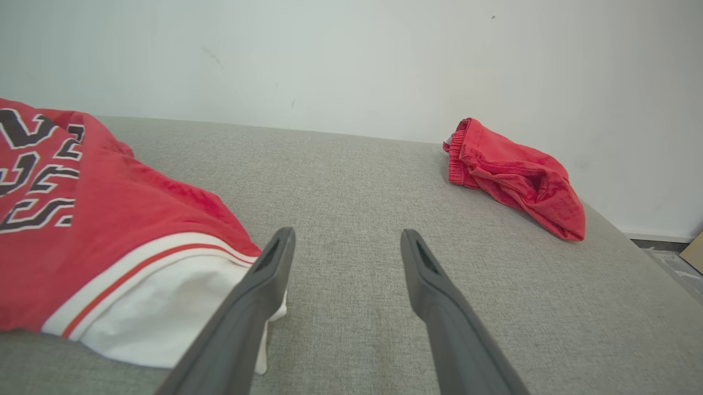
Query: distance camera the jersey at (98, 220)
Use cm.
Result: 13.5 cm
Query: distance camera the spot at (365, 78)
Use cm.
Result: 58.2 cm
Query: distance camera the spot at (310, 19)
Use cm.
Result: 53.0 cm
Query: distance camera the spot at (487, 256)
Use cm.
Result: 22.1 cm
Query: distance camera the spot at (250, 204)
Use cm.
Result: 23.9 cm
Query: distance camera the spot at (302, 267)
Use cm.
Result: 19.0 cm
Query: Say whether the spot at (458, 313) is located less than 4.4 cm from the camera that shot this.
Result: no
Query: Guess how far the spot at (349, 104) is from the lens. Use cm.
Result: 60.7 cm
